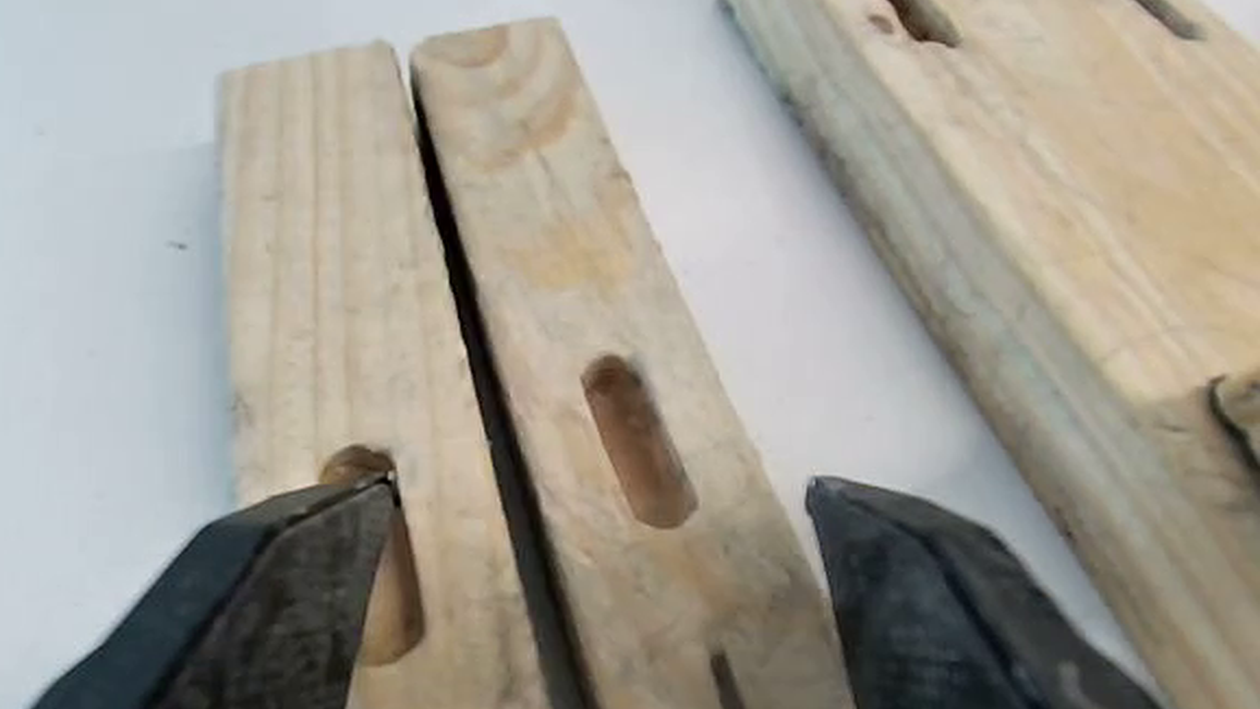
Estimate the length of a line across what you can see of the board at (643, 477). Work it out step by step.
Physical size ≈ 3.3 cm
Edges: (540, 511), (748, 444)
Size in pixels = √((748 − 540)² + (511 − 444)²) = 219 px
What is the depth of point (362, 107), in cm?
13.8
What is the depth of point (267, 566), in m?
0.07
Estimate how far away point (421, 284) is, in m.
0.12
